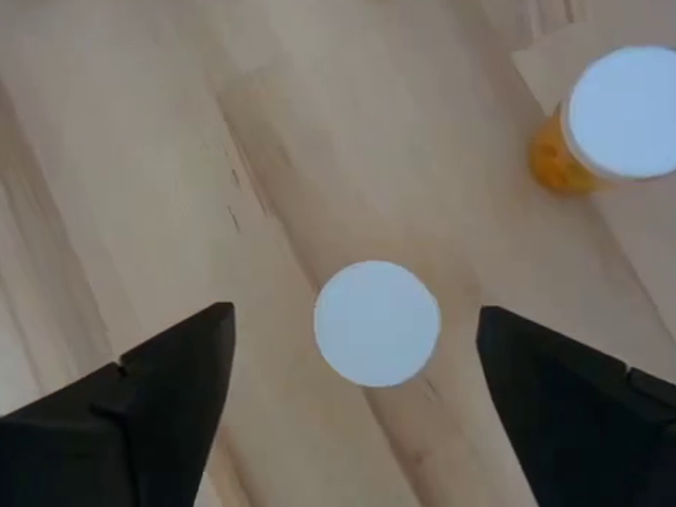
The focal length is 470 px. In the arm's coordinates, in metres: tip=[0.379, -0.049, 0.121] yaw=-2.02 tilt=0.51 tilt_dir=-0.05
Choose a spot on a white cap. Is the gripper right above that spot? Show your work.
White cap: pixel (375, 311)
Going straight down, the gripper lands at: (389, 321)
Offset right in the image ≈ -0.005 m
Offset up in the image ≈ 0.004 m
Image right, in the arm's axes = (cos(yaw), sin(yaw)) = (cos(-2.02), sin(-2.02)) = (-0.434, -0.901)
Image up, in the arm's axes = (-sin(yaw), cos(yaw)) = (0.901, -0.434)
Move = offset right * image right + offset up * image up = -0.005 * (-0.434, -0.901) + 0.004 * (0.901, -0.434) = (0.006, 0.003) m
Goal = tip + move = (0.379, -0.049) + (0.006, 0.003) = (0.385, -0.046) m
Distance to move = sqrt(0.006^2 + 0.003^2) = 0.007 m
Lined up (within 0.02 m)? 0.007 < 0.02, so yes
